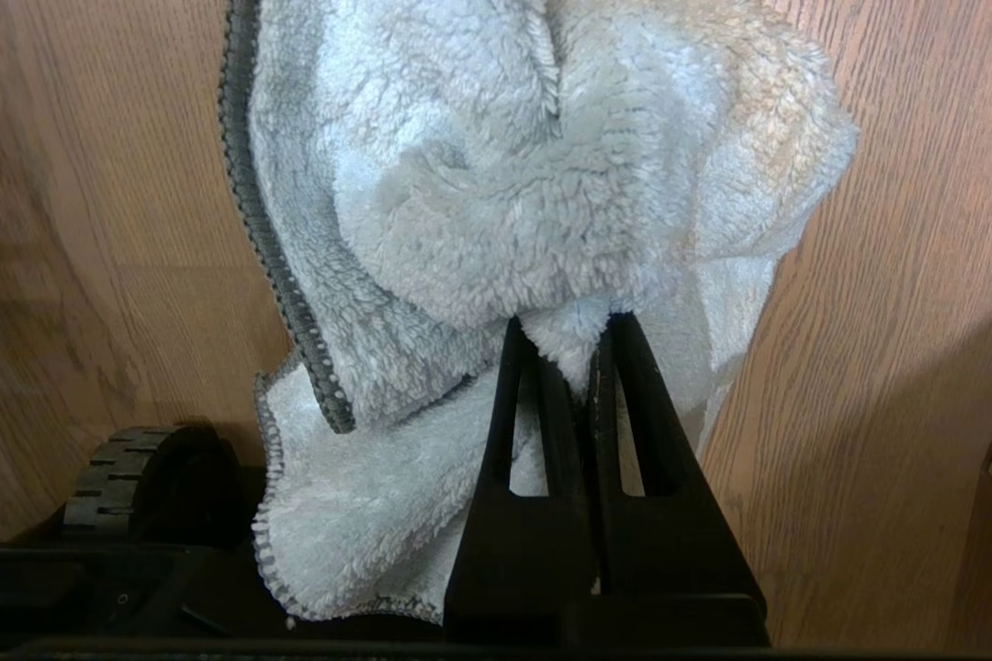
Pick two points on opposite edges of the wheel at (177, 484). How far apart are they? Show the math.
Physical size ~ 13.3 cm
Opposite edges: (76, 480), (242, 488)
Size in pixels = sqrt((242 - 76)**2 + (488 - 480)**2) = 166 px
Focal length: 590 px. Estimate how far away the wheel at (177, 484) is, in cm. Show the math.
Distance from the camera = focal length * physical size / size in pixels = 590 * 13.3 / 166 = 47.3 cm
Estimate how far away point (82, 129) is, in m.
0.422
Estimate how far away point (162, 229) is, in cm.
45.1
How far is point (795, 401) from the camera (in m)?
0.487
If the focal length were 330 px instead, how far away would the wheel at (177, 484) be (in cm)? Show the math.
Distance from the camera = focal length * physical size / size in pixels = 330 * 13.3 / 166 = 26.4 cm
